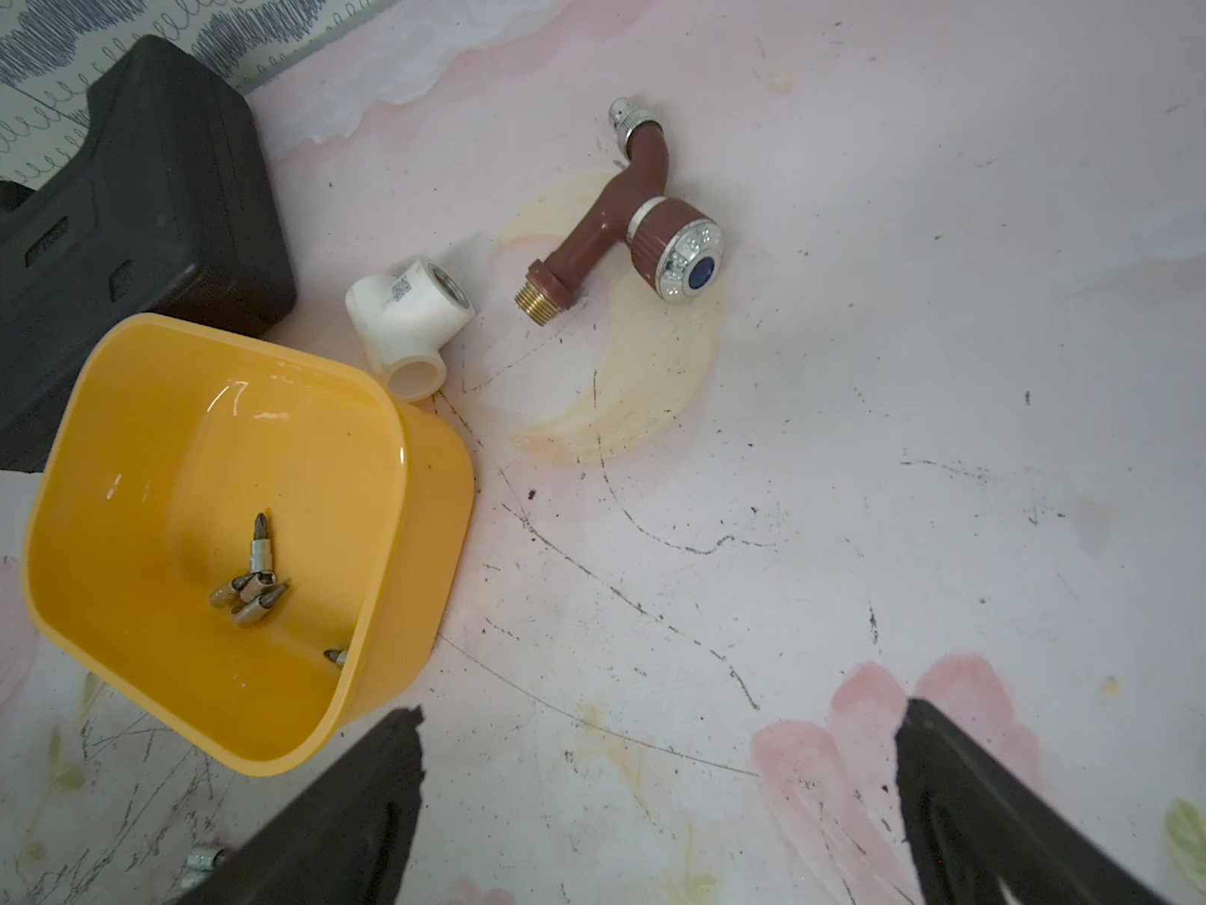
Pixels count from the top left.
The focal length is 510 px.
**which is deeper the yellow storage box or the white pipe elbow**
The white pipe elbow.

**How wide does the hand have to open to take the white pipe elbow? Roughly is fine.**
2 in

**Estimate depth: the brown tap. Roughly is fine.**
9 in or so.

